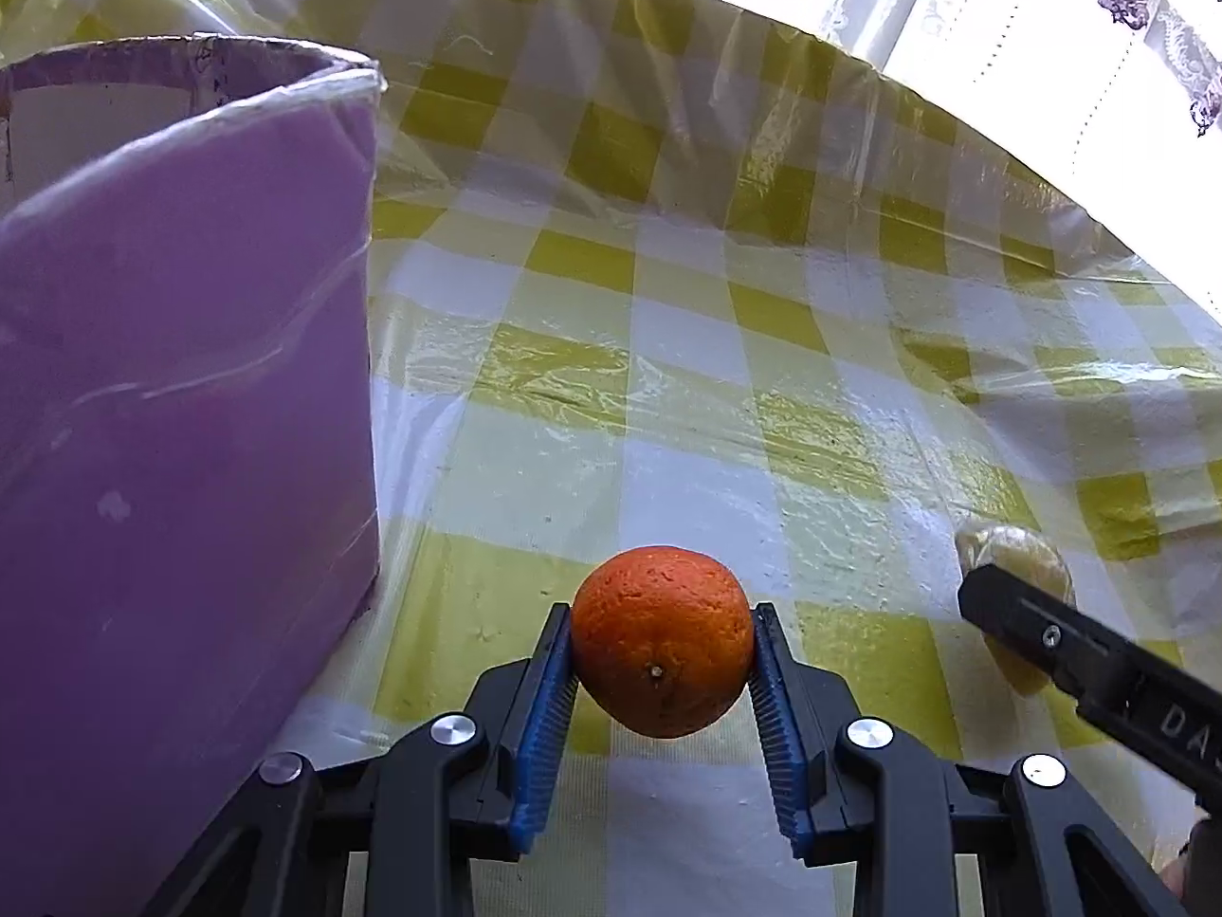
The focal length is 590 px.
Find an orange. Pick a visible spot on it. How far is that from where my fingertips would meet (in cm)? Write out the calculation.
Where the fingertips would meet: at (665, 630), depth: about 13.1 cm
Orange: at (659, 617), depth: about 9.9 cm
Forward = object depth - fingertip depth = 9.9 - 13.1 = -3.2 cm
Right of the fingertips: about -0.1 cm
Down from the fingertips: about -1.1 cm
Distance = sqrt(forward^2 + right^2 + down^2) = sqrt((-3.2)^2 + (-0.1)^2 + (-1.1)^2) = 3.4 cm
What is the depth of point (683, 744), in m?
0.135
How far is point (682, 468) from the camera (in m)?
0.205
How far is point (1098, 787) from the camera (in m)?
0.158
